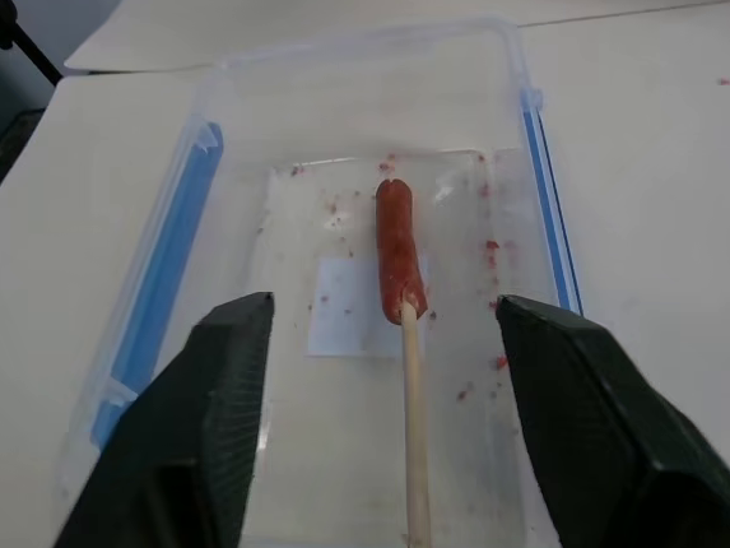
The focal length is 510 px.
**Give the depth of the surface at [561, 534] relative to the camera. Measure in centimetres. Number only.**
7.3

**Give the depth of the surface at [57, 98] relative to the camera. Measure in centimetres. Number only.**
41.2

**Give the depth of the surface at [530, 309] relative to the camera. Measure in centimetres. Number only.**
8.9

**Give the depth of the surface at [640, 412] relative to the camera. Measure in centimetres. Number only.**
6.2

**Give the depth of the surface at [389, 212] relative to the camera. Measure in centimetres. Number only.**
23.8

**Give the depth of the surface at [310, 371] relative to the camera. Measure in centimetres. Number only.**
22.4

